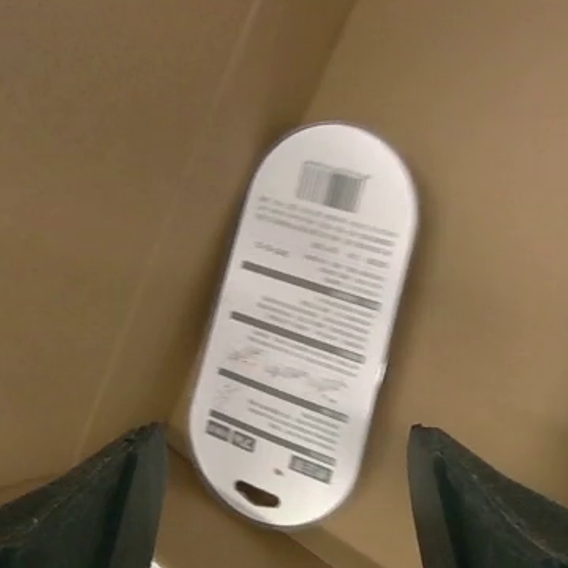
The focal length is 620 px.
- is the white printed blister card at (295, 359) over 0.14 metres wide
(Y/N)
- N.
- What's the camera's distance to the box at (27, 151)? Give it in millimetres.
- About 153 millimetres.
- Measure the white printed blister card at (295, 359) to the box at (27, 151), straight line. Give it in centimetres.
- About 13.0 centimetres.
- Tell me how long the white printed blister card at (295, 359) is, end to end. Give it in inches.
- About 6.6 inches.
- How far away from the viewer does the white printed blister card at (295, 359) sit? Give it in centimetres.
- About 25.3 centimetres.
